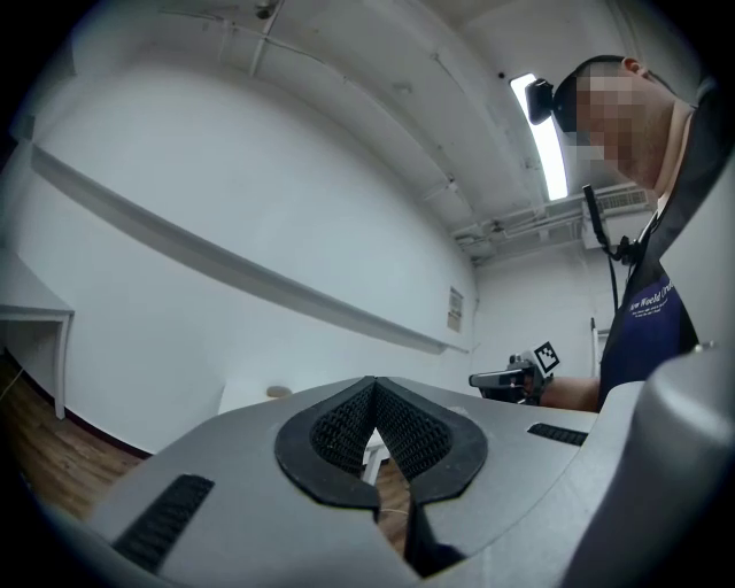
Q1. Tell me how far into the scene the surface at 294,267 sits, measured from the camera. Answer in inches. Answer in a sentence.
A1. The camera is separated from the surface at 294,267 by 41.9 inches.

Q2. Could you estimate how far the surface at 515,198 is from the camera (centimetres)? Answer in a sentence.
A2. The surface at 515,198 appears at a camera distance of 183.7 centimetres.

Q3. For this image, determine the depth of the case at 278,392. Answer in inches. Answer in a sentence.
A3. From where the picture was taken, the case at 278,392 is about 37.7 inches away.

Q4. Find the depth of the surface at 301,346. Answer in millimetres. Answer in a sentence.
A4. The depth of the surface at 301,346 is 1200 millimetres.

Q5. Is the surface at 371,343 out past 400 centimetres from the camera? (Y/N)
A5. N

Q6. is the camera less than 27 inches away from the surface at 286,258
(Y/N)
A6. N

